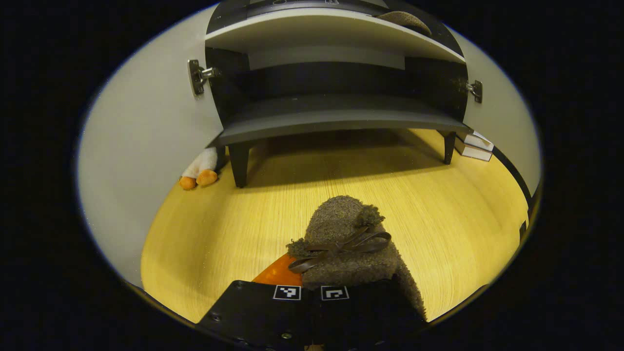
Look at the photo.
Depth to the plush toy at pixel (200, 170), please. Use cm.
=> 30.3 cm
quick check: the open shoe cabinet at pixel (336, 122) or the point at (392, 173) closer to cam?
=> the open shoe cabinet at pixel (336, 122)
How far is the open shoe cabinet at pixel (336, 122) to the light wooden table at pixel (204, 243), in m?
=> 0.304 m
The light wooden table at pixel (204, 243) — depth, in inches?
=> 7.8 in
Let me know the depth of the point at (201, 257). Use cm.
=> 17.6 cm
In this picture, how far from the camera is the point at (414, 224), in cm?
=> 18.9 cm
